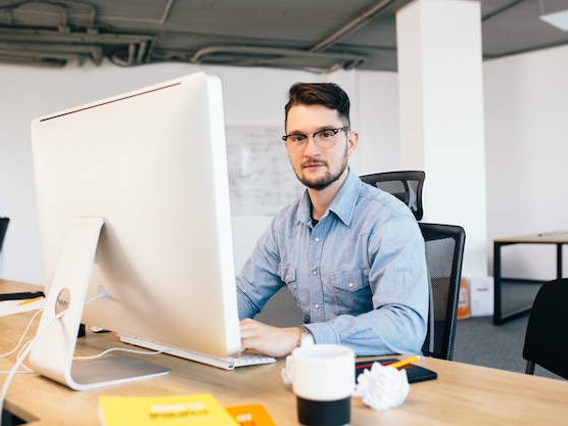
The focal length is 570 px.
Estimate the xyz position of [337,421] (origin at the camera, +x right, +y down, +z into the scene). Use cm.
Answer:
(7, 29, 79)

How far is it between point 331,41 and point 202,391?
5.17m

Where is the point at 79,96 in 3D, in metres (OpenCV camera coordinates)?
(-2.08, -1.19, 5.84)

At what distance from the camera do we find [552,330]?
1390 millimetres

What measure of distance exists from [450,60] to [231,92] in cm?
262

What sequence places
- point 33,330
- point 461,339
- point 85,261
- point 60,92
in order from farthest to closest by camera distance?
1. point 60,92
2. point 461,339
3. point 33,330
4. point 85,261

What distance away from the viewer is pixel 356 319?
1.19m

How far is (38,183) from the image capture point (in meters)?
1.25

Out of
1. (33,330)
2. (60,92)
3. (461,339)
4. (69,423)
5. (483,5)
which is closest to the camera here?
(69,423)

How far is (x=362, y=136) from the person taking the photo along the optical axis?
22.5 ft

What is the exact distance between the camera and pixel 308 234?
1532 millimetres

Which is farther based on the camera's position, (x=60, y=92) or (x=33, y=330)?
(x=60, y=92)

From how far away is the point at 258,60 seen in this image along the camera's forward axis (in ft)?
20.5

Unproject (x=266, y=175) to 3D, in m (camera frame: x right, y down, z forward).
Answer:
(-0.20, -0.43, 6.50)

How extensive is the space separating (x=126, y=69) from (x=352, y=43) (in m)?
2.39

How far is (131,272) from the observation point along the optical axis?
40.1 inches

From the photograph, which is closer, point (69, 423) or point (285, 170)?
point (69, 423)

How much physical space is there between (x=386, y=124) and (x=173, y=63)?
2.61 meters

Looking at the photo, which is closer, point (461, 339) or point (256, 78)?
point (461, 339)

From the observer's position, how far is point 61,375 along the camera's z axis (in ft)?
3.30

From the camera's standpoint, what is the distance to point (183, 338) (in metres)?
0.98

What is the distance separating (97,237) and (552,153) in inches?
237

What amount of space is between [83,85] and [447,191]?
148 inches
